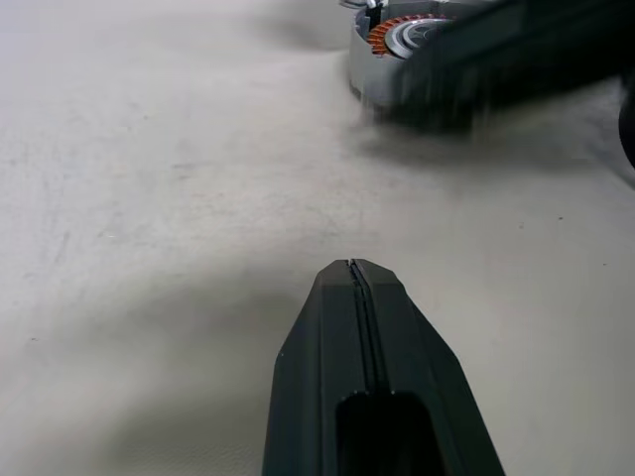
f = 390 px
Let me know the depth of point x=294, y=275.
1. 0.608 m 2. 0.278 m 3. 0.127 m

3. 0.127 m

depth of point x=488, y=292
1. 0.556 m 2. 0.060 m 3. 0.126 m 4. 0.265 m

3. 0.126 m

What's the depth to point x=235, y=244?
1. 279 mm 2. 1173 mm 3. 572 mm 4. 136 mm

4. 136 mm

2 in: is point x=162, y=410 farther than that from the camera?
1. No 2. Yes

2. Yes

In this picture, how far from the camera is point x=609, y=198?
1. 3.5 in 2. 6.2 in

2. 6.2 in

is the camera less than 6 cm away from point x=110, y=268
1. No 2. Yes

1. No

